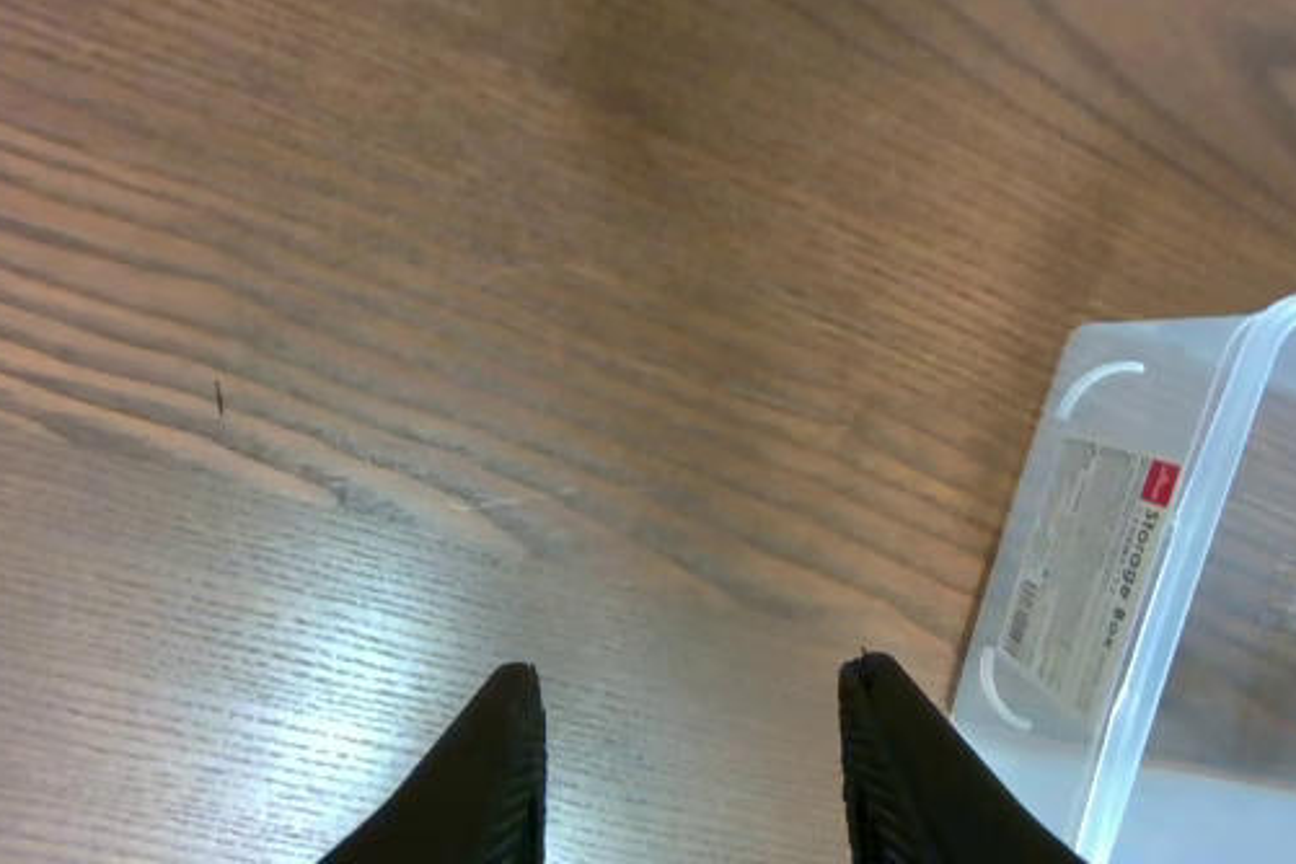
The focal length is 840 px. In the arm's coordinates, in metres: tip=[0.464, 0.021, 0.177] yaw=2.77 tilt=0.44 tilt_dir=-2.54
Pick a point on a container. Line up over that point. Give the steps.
Container: pixel (1261, 679)
Where the gripper would land: (587, 452)
Error right in the image ≈ 0.277 m
Error up in the image ≈ -0.105 m
Image right, in the arm's axes = (cos(yaw), sin(yaw)) = (cos(2.77), sin(2.77)) = (-0.932, 0.363)
Image up, in the arm's axes = (-sin(yaw), cos(yaw)) = (-0.363, -0.932)
Move = error right × image right + error up × image up = 0.277 × (-0.932, 0.363) + (-0.105) × (-0.363, -0.932) = (-0.220, 0.198) m
New position = tip + move = (0.464, 0.021) + (-0.220, 0.198) = (0.244, 0.219) m
Length of the move = √((-0.220)² + 0.198²) = 0.296 m
Already lined up (within 0.02 m)? 0.296 ≥ 0.02, so no
